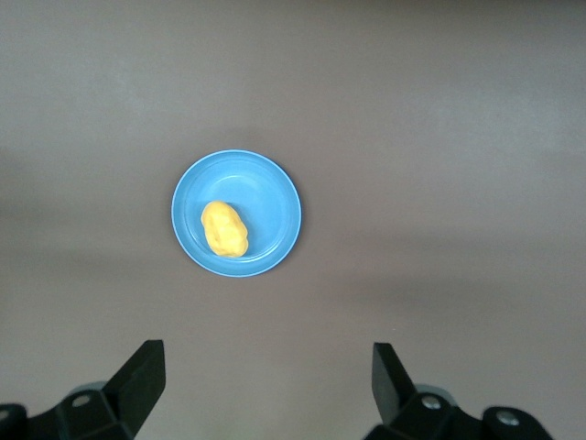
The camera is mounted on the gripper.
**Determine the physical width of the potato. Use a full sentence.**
From the image, the width of the potato is estimated at 59 millimeters.

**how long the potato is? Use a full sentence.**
The overall length of the potato works out to 87 millimeters.

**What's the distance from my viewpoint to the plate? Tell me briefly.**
Measured from the camera, the plate is 552 millimeters away.

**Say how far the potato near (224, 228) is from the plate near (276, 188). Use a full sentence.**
The straight-line distance between the potato and the plate is 102 millimeters.

